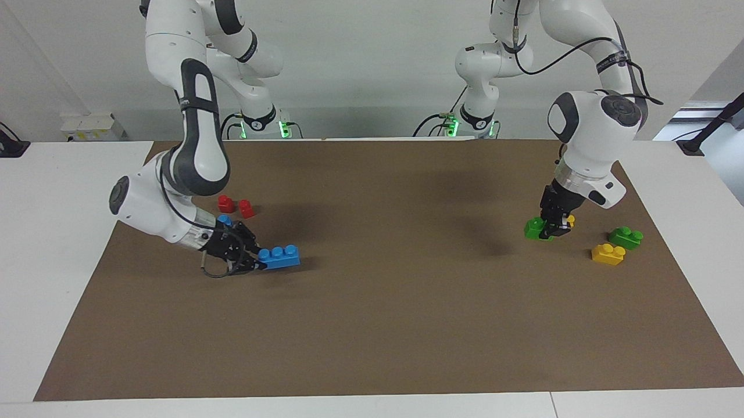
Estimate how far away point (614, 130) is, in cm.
60.7
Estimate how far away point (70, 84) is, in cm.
169.8
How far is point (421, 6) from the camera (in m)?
1.50
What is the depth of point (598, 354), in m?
0.84
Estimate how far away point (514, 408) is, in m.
0.77
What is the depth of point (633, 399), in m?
0.79
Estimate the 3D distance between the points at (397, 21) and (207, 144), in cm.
120.8
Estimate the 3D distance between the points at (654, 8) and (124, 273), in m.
2.22
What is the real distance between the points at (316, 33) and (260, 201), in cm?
89.3
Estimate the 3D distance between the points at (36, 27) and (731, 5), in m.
2.97
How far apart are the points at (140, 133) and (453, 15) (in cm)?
173.2
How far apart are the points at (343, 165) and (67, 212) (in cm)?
82.3
